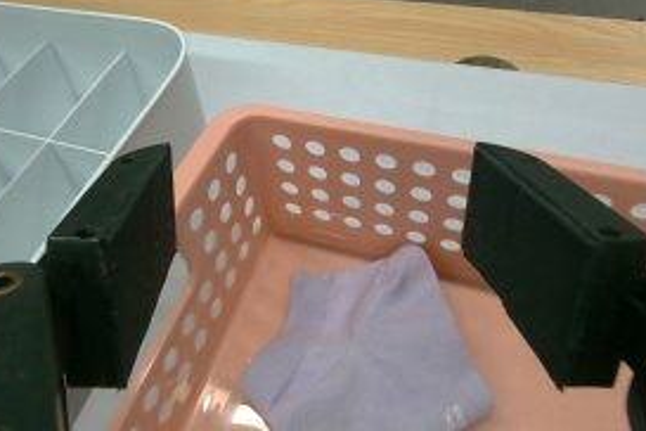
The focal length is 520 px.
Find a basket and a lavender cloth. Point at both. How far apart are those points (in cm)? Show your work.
Basket: pixel (308, 190), depth ≈ 23.7 cm
Lavender cloth: pixel (365, 365), depth ≈ 19.6 cm
Gap in the image plane ≈ 6.7 cm
Depth gap = 23.7 - 19.6 = 4.1 cm
Total distance = √(gap in the image plane² + depth gap²) = √(6.7² + 4.1²) = 7.9 cm
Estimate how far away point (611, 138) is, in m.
0.280
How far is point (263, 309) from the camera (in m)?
0.242
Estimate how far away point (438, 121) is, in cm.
30.7
